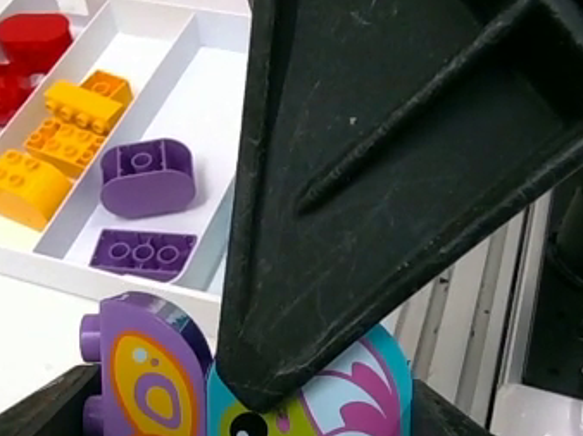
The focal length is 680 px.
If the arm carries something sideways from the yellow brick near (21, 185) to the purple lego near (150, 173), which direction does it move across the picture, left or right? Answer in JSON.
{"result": "right"}
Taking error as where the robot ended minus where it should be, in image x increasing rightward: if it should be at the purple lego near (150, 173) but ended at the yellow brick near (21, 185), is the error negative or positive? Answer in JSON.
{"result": "negative"}
